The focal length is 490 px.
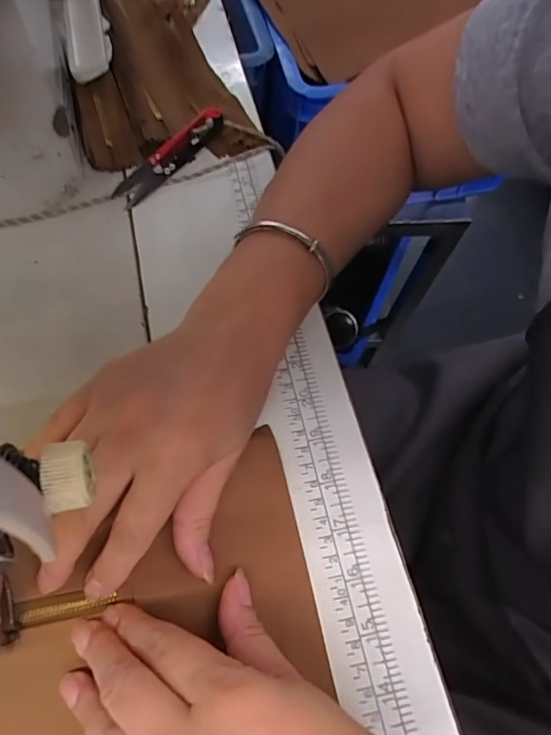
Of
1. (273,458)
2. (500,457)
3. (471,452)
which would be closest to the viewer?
(273,458)

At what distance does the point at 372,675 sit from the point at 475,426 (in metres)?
0.247

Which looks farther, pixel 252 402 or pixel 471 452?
pixel 471 452

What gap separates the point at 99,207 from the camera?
34.7 centimetres

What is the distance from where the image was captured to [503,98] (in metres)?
0.279

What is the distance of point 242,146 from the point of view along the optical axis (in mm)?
377

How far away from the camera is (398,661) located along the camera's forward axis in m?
0.238

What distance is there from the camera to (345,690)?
0.230m

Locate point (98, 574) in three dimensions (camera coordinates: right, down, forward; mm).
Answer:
(-85, 99, 226)

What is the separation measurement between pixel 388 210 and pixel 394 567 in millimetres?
218

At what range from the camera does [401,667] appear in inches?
9.34

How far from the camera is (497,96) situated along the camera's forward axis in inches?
11.06

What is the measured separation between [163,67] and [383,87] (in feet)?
0.604

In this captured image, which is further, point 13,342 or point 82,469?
point 13,342

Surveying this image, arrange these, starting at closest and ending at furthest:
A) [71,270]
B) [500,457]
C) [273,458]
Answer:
[273,458] < [71,270] < [500,457]

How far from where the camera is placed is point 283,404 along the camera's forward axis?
29.4cm

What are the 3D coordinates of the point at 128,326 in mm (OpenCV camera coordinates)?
(-93, -26, 306)

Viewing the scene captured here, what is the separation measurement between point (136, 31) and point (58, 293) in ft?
0.783

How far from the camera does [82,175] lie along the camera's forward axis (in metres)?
0.348

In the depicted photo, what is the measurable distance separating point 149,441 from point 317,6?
25.18 inches

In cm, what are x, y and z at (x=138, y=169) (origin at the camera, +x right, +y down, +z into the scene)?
(-10.1, -14.4, 36.0)

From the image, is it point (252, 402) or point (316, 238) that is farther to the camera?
point (316, 238)

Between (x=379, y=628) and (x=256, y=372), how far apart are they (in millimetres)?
141
